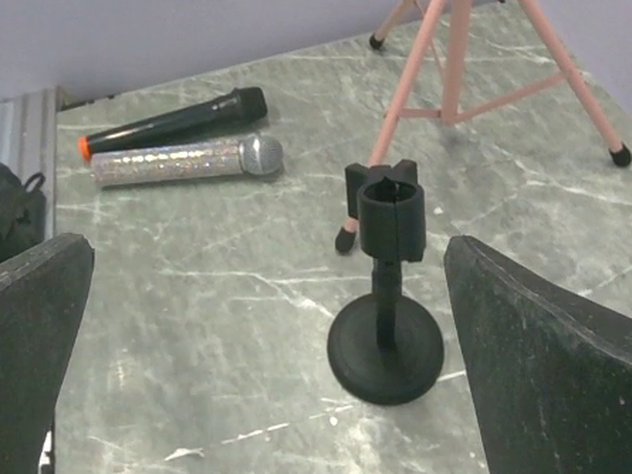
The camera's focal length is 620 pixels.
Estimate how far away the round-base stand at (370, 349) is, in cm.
58.3
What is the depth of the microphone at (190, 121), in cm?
78.6
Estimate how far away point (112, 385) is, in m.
0.600
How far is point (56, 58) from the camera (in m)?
0.860
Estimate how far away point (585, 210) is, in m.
0.670
